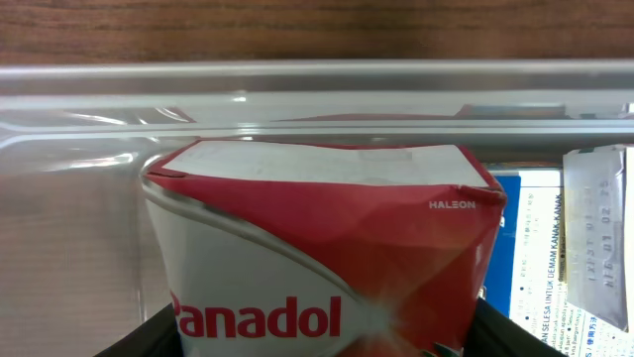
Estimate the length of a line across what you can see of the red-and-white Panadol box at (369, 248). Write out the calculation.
Physical size: about 6.4 cm
Edges: (160, 248), (491, 248)
Apparent size = 491 - 160 = 331 px
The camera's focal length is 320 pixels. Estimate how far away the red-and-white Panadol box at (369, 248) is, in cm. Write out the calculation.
Depth = focal length * physical size / apparent size = 320 * 6.4 / 331 = 6.2 cm
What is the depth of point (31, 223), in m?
0.14
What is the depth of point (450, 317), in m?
0.06
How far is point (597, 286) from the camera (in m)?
0.10
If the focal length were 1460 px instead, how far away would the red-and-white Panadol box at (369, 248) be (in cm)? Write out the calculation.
Depth = focal length * physical size / apparent size = 1460 * 6.4 / 331 = 28.2 cm
